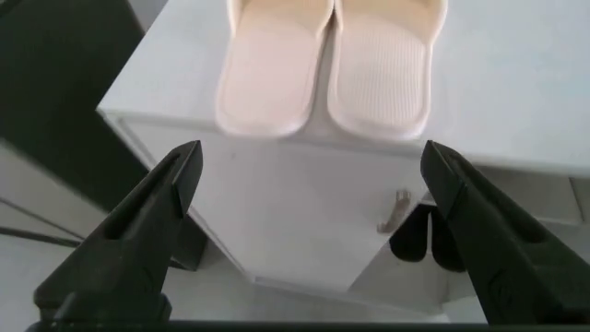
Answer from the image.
### Say how much deeper pixel column 418, row 291 sits than pixel column 244, row 117. (in centimetres) Roughly is fine.
My estimate is 46 centimeters.

### Given 50 centimeters, is pixel column 238, row 133 nearer the camera than that? Answer yes or no.
yes

### What is the true 3D distance from pixel column 244, row 117 to pixel column 418, row 291, in centimetres? Roughly is fine.
They're about 66 centimeters apart.

### Find out if pixel column 397, row 272 is farther than 120 centimeters from the camera
Answer yes or no.
no

